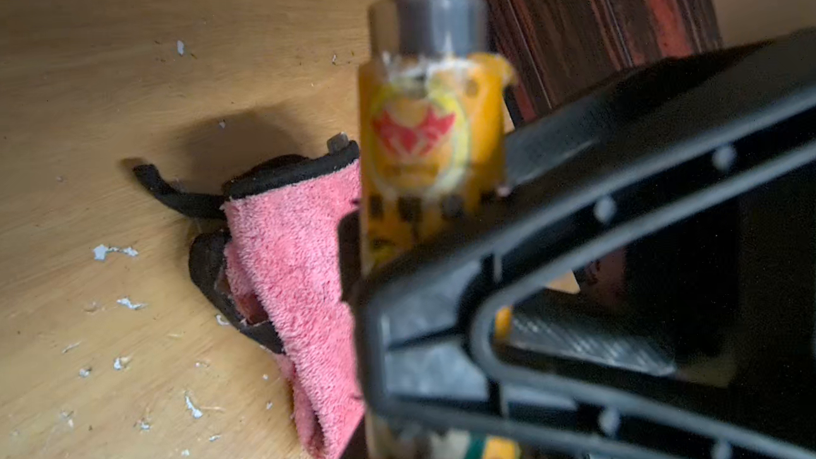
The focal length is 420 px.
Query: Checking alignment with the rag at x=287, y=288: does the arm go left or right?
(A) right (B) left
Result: (B) left
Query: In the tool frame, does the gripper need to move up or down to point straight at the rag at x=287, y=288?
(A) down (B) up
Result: (A) down
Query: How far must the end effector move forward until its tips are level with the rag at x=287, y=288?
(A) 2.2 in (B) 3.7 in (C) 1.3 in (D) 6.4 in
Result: (B) 3.7 in
